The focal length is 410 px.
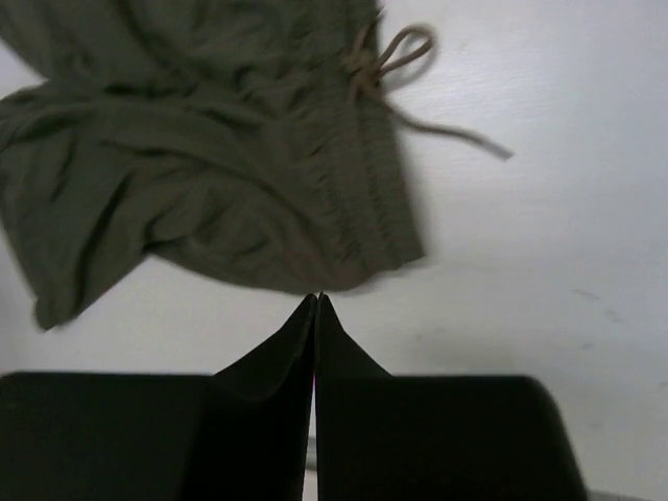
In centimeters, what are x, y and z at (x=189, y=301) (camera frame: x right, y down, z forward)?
(-13.5, 4.1, 38.1)

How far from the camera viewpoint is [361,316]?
0.328m

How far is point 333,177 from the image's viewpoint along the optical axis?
0.898 feet

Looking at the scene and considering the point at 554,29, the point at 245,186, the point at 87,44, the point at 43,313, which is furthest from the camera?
the point at 43,313

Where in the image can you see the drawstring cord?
(402,57)

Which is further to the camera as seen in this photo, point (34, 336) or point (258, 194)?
point (34, 336)

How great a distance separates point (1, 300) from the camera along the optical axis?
0.470 m

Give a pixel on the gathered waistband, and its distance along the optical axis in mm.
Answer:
[355,209], 274 mm

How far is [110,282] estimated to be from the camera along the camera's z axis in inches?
16.09

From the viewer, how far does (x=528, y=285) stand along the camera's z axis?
28.5 centimetres

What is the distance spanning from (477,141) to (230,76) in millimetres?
191

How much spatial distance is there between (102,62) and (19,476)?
42.6 centimetres

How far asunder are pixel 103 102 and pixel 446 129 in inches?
11.98

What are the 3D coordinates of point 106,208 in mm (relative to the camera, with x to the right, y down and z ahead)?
(-218, -47, 390)

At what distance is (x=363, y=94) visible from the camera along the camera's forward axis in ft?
0.960

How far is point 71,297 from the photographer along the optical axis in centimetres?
41.7

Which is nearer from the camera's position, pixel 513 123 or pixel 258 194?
pixel 513 123

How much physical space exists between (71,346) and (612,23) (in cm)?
55.3

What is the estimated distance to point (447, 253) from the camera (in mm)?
300
